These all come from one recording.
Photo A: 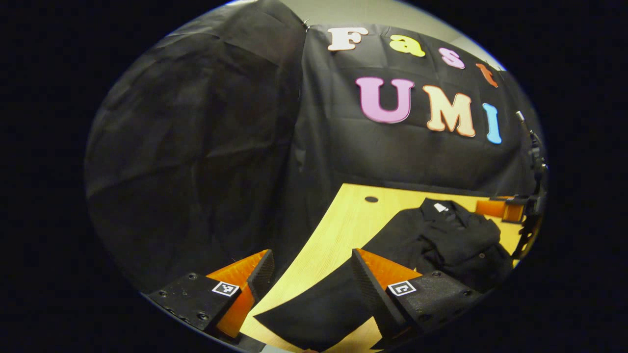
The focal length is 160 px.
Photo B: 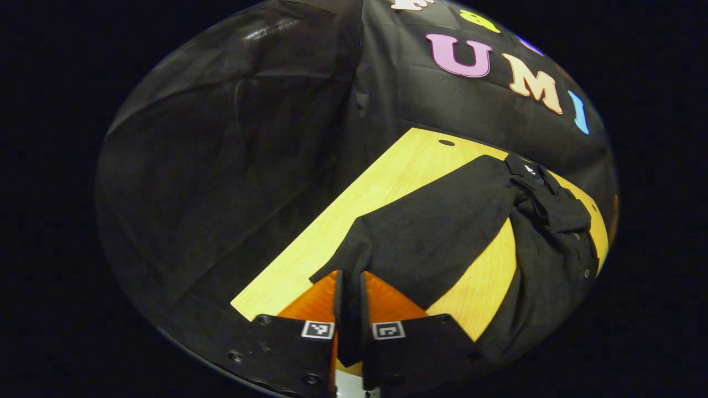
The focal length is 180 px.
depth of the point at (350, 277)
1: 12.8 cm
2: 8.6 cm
1

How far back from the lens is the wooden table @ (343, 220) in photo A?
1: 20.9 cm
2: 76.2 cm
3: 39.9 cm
3

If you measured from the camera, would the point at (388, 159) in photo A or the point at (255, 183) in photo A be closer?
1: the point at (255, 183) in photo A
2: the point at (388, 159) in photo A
1

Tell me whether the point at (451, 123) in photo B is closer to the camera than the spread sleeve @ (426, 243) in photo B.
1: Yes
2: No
2

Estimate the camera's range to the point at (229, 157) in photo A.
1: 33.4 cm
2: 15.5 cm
1

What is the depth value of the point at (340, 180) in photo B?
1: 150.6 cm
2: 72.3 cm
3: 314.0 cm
2

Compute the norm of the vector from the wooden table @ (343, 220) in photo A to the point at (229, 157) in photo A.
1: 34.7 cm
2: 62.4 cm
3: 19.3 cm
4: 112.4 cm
1

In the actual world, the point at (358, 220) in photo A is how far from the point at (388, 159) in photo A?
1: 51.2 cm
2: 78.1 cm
1

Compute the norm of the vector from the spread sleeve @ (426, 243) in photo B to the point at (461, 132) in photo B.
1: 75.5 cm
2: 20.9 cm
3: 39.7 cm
1

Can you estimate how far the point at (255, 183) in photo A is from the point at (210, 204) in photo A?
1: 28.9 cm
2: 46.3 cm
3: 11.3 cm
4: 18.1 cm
4

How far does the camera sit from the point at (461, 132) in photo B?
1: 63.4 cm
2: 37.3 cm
1

